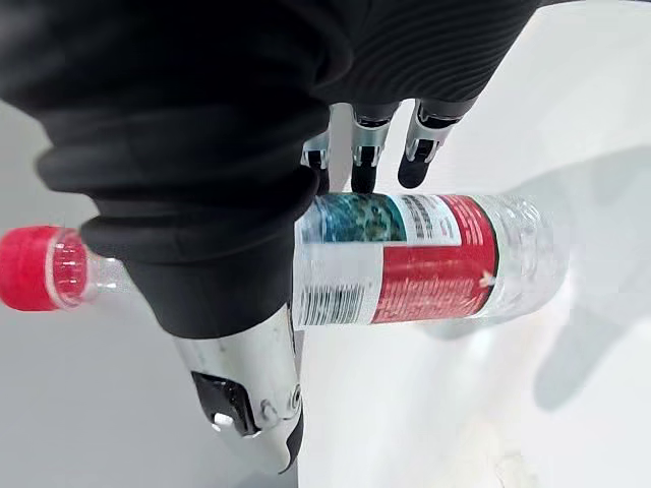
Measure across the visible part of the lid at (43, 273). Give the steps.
Actual span ≈ 3.0 cm
Edge pixels: (43, 226), (43, 310)
Span in the image = 310 - 226 = 84 px
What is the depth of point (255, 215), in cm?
5.1
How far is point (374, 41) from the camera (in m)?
0.068
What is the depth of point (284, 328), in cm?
7.8
